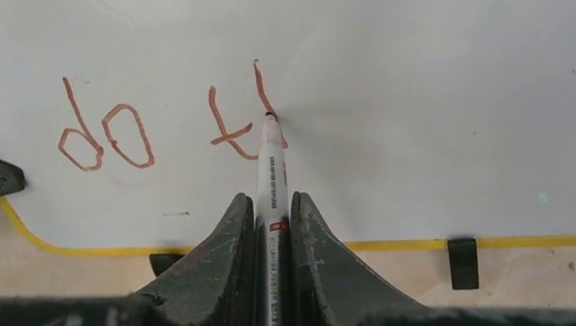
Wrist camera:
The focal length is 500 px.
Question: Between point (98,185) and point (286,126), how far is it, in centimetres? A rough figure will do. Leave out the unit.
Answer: 11

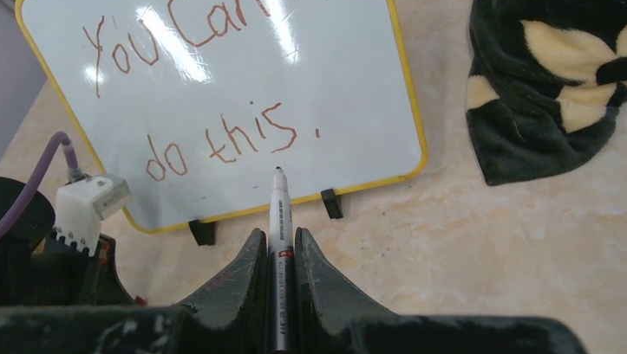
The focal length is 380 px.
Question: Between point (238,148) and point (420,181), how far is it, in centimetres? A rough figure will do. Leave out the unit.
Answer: 19

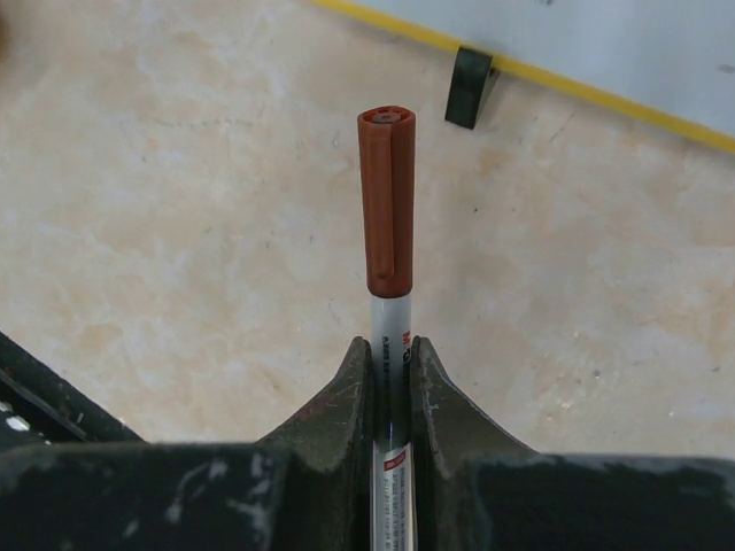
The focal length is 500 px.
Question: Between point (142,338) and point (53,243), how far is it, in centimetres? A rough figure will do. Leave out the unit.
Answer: 7

